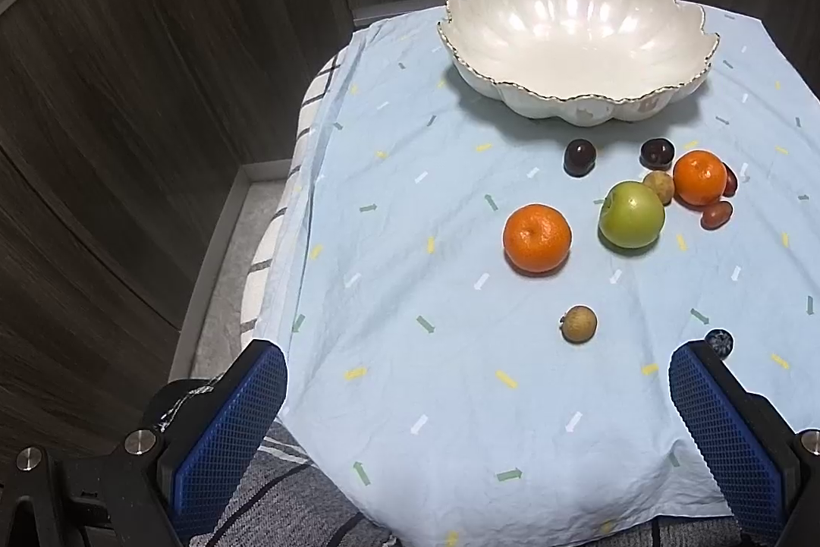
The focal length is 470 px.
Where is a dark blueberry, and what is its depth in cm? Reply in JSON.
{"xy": [582, 156], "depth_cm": 38.1}
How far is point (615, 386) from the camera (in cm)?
27.1
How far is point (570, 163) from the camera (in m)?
0.385
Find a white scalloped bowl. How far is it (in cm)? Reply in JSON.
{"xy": [569, 43], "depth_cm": 51.2}
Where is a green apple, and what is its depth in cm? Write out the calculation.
Position in the image: (633, 211)
Edge pixels: (613, 244), (650, 189)
Span in pixels = sqrt((650 - 613)^2 + (244 - 189)^2) = 66 px
True span ≈ 4.7 cm
Distance from the camera = focal length * true span / span in pixels = 470 * 4.7 / 66 = 33.5 cm
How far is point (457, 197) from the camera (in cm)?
38.2
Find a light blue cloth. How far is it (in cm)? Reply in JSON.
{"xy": [438, 382], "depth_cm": 28.6}
